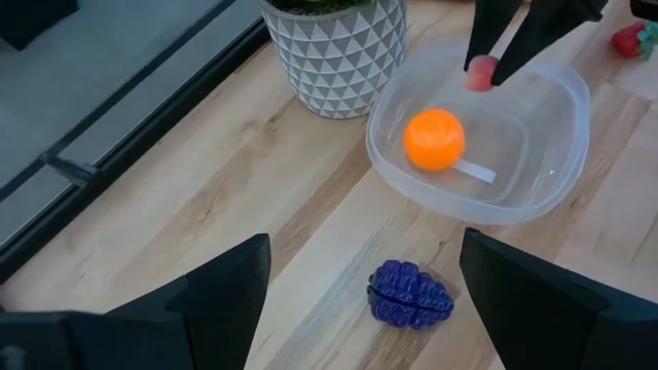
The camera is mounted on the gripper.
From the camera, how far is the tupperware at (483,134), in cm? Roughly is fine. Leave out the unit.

33

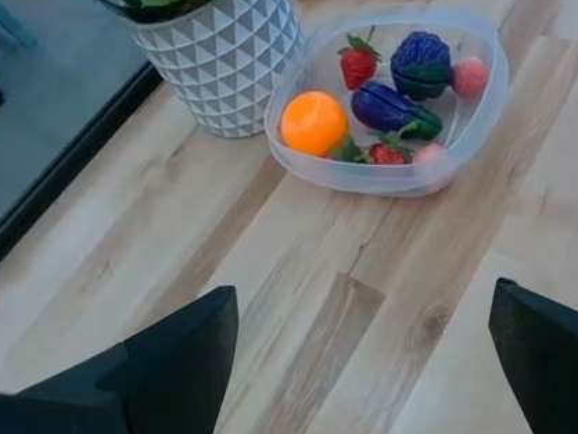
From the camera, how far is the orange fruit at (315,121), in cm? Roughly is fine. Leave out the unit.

34

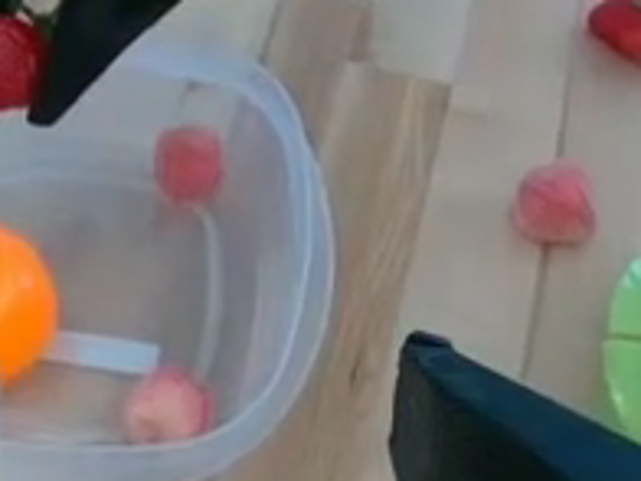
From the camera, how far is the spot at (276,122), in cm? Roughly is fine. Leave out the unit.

38

